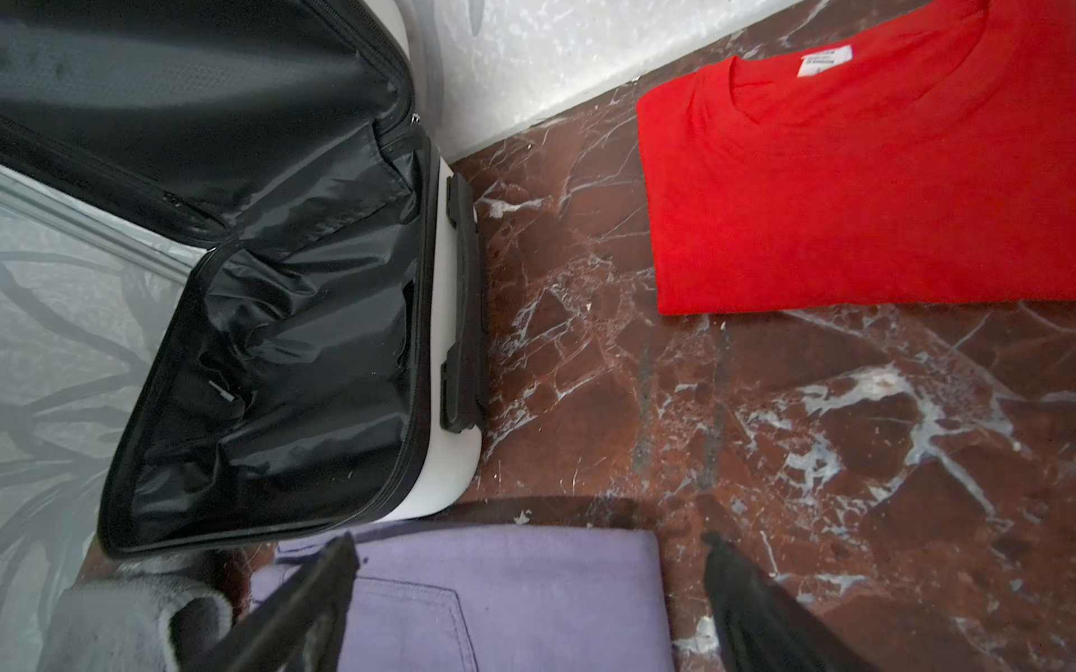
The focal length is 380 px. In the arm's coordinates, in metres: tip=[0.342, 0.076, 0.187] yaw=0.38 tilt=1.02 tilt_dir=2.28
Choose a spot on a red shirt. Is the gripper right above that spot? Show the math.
Red shirt: at (880, 180)
Spot straight below the gripper: (646, 548)
Error right in the picture ≈ 0.177 m
Error up in the picture ≈ 0.197 m
Picture right, in the arm's axes = (cos(yaw), sin(yaw)) = (cos(0.38), sin(0.38)) = (0.929, 0.371)
Picture up, in the arm's axes = (-sin(yaw), cos(yaw)) = (-0.371, 0.929)
Move = error right × picture right + error up × picture up = 0.177 × (0.929, 0.371) + 0.197 × (-0.371, 0.929) = (0.091, 0.249) m
Goal = tip + move = (0.342, 0.076) + (0.091, 0.249) = (0.433, 0.325) m
Length of the move = √(0.091² + 0.249²) = 0.265 m
Lined up (within 0.02 m)? 0.265 ≥ 0.02, so no
